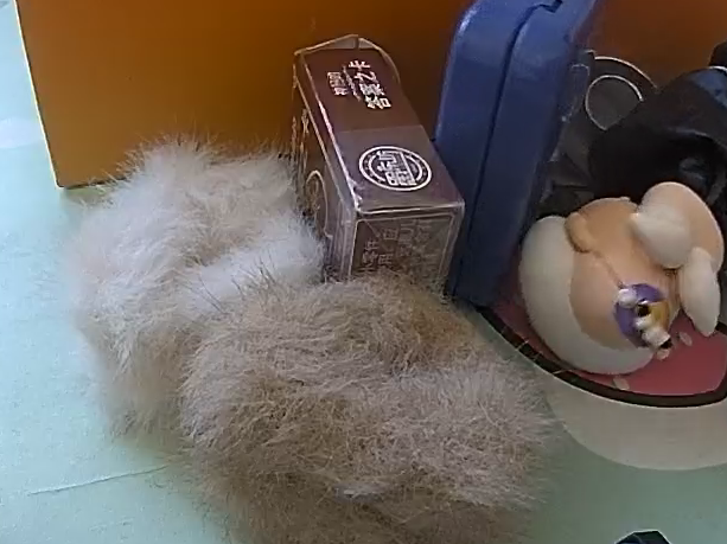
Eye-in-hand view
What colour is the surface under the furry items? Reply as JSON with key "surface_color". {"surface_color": "pale green"}
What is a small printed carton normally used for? Packaging a product
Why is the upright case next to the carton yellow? The upright case next to the carton is blue, not yellow.
For a 50 mm opening, is the small brown carton near (380, 162) narrow enough? Yes or no? Yes.
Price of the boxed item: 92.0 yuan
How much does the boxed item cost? The boxed item costs 92.0 yuan.
